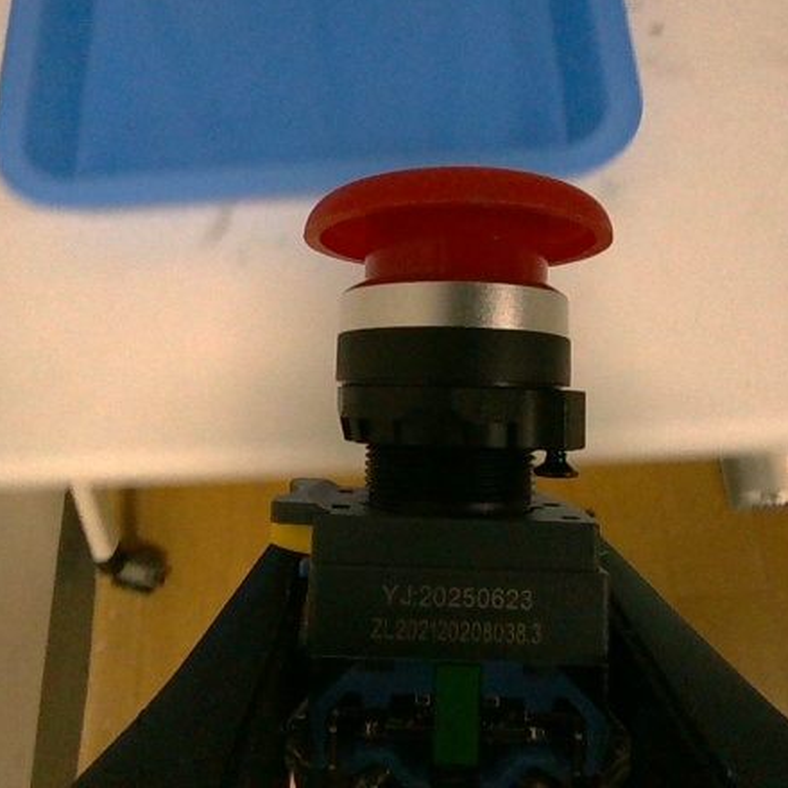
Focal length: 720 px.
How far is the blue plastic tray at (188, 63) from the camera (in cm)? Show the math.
Actual size ~ 27.7 cm
Edges: (4, 67), (634, 67)
Size in the image = 634 - 4 = 630 px
Distance from the camera = focal length * actual size / size in the image = 720 * 27.7 / 630 = 31.7 cm
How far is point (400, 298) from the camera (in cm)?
7.9
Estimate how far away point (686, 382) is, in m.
0.281
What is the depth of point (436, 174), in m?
0.077
